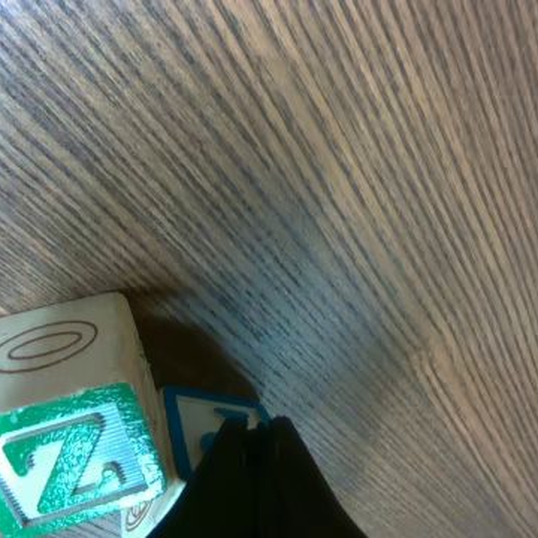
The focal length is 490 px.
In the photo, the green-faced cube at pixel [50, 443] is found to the left of the gripper.
